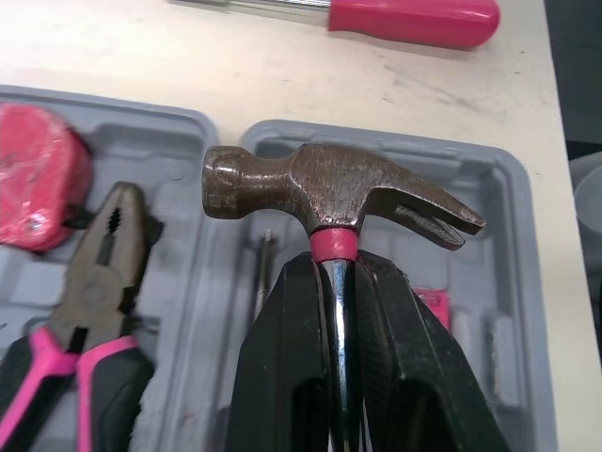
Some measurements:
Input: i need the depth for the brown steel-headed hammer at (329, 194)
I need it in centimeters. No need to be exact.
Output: Around 10 centimeters.
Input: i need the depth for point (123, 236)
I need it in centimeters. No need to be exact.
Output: 14 centimeters or so.
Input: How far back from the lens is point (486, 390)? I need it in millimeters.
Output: Close to 131 millimeters.
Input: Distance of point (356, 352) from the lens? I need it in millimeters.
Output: 78 millimeters from the camera.
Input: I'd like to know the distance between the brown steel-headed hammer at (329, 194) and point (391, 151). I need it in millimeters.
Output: Best guess: 67 millimeters.
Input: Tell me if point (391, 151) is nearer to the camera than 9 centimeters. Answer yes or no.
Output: no
